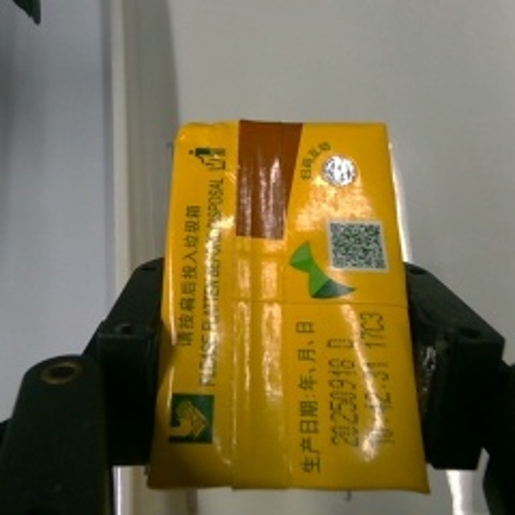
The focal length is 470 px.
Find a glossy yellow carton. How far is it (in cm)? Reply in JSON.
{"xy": [286, 410], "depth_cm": 7.2}
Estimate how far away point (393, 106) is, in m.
0.208
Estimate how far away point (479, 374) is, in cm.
7.0
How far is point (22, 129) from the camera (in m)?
0.219
